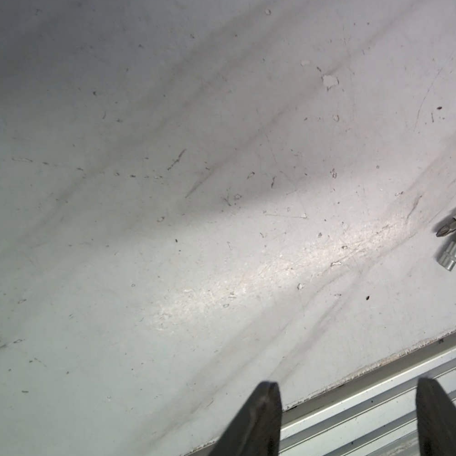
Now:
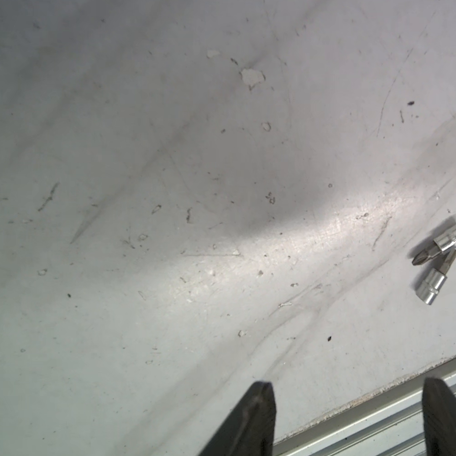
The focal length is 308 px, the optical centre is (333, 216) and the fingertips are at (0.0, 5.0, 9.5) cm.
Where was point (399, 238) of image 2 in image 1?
[426, 214]
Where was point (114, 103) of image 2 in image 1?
[233, 93]
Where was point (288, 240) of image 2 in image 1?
[343, 209]
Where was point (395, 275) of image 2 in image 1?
[422, 245]
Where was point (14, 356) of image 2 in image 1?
[125, 289]
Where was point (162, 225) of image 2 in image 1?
[253, 189]
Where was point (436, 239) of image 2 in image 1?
[455, 216]
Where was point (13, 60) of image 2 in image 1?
[173, 58]
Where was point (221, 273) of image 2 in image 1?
[290, 232]
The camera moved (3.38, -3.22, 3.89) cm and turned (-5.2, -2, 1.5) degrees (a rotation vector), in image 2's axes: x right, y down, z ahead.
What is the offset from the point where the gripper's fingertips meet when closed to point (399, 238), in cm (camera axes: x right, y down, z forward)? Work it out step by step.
In image 1: (426, 214)
Lens distortion: small
Corrected for the turn = (426, 214) rotated by (5.2, 2, -1.5) degrees = (438, 183)
Parallax in y = 183 - 238 = -55 px
Pixels from centre = 183 - 216 = -33 px
Depth = (focal length * move down - pixels from centre * move ahead) / parallax = (308 * (-3.22) - (-33) * 3.89) / (-55) = (-991.76 - (-128.37)) / (-55) = -863.39 / (-55) = 15.7 cm
Right of the camera = (x - centre x) * depth / focal length = (399 - 333) * 15.7 / 308 = 3.4 cm
Down from the camera = (y - centre y) * depth / focal length = (238 - 216) * 15.7 / 308 = 1.1 cm
Offset = (right, down, depth) - fingertips = (3.4, 1.1, 15.7) - (0.0, 5.0, 9.5) = (3.4, -3.9, 6.2) cm
Would the fingertips close on that exact spot? no
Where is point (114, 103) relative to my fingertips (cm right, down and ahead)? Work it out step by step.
In image 1: (233, 93)
Lens distortion: small
Corrected for the turn = (233, 93) rotated by (5.2, 2, -1.5) degrees = (237, 64)
Parallax in x = 237 - 114 = 123 px
Pixels from centre = 237 - 333 = -96 px
Depth = (focal length * move right - pixels from centre * move ahead) / parallax = (308 * 3.38 - (-96) * 3.89) / 123 = (1041.04 - (-373.44)) / 123 = 1414.48 / 123 = 11.5 cm
Right of the camera ~ -8.3 cm
Down from the camera ~ -4.0 cm
Offset = (right, down, depth) - fingertips = (-8.3, -4.0, 11.5) - (0.0, 5.0, 9.5) = (-8.3, -9.0, 2.0) cm
Would the fingertips close on that exact spot? no
